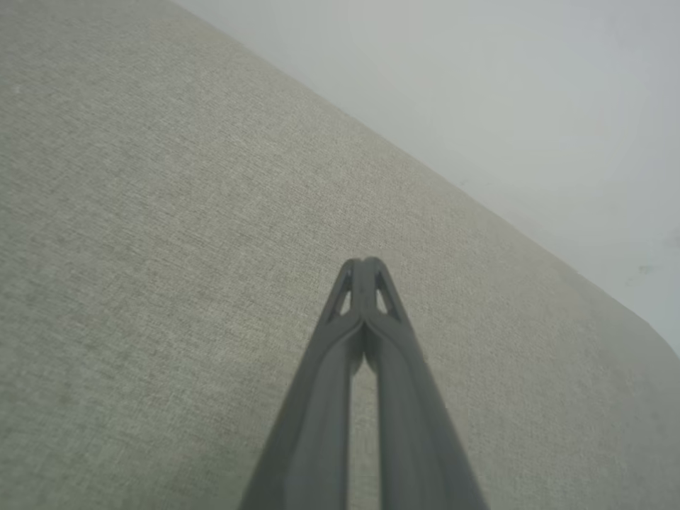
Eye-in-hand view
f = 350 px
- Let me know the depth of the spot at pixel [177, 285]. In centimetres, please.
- 18.1 cm
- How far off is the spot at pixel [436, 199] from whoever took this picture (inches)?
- 15.1 in
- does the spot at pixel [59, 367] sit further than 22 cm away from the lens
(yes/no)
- no
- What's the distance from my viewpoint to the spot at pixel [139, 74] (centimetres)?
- 26.5 cm
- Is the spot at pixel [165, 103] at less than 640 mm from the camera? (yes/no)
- yes
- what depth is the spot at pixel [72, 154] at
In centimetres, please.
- 19.6 cm
